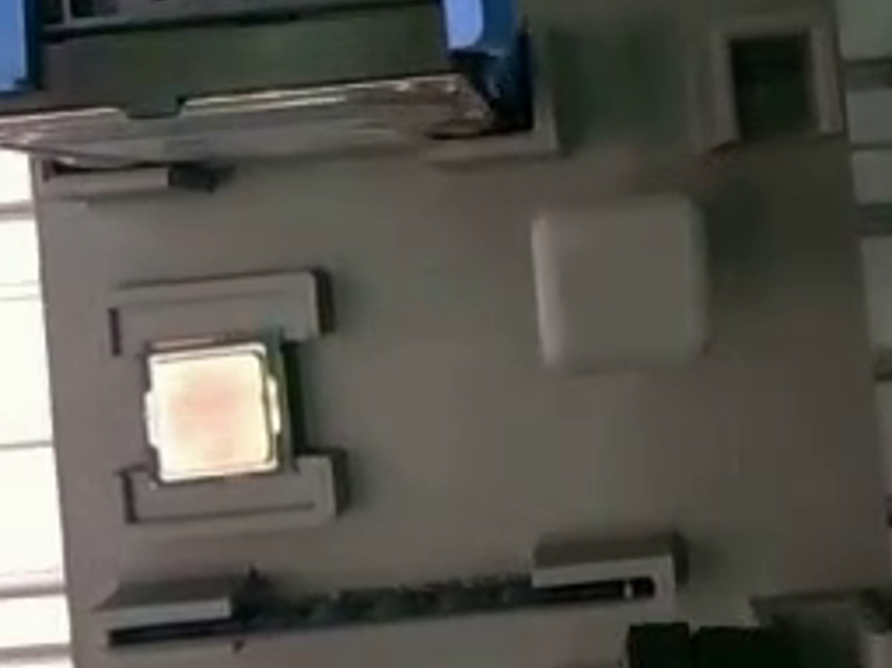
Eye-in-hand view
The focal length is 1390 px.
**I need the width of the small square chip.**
Approx. 35mm.

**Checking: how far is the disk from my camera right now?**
Approx. 222mm.

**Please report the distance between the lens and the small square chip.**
Approx. 352mm.

